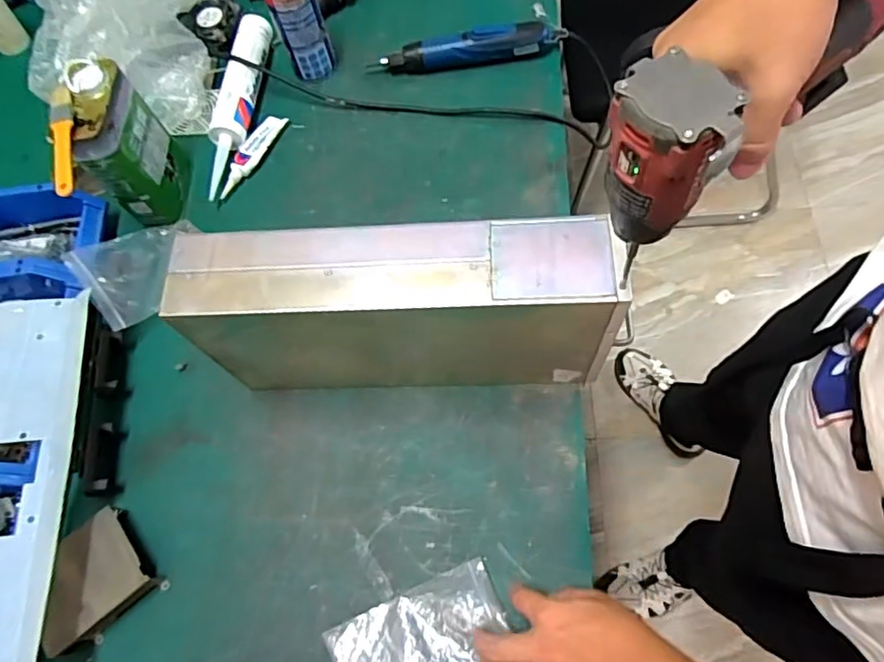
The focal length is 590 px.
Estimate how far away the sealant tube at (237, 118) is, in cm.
83.5
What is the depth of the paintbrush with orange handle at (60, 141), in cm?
62.9
